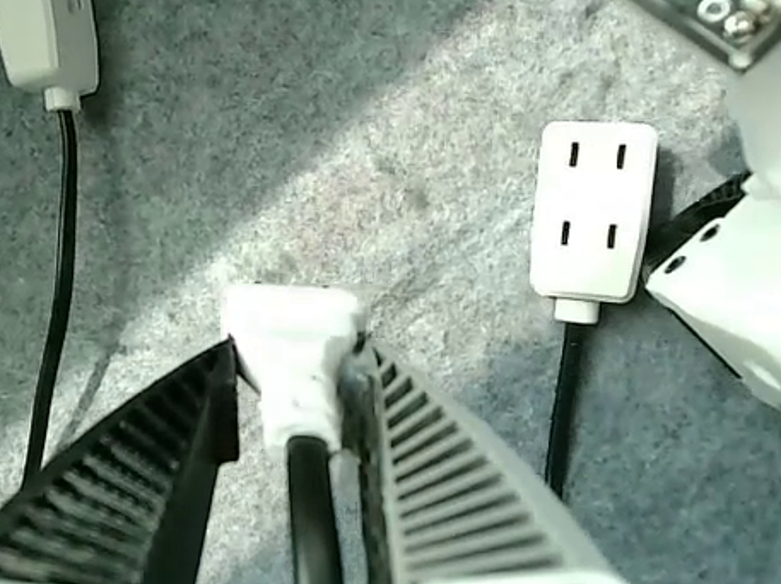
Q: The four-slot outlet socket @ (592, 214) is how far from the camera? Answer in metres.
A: It's 0.22 metres away.
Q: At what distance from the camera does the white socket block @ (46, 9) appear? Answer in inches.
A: About 9 inches from the camera.
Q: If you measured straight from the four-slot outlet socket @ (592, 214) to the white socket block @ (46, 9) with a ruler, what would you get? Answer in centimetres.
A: About 17 centimetres, straight-line.
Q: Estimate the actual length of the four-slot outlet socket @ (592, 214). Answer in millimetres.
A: Roughly 52 millimetres at its longest.
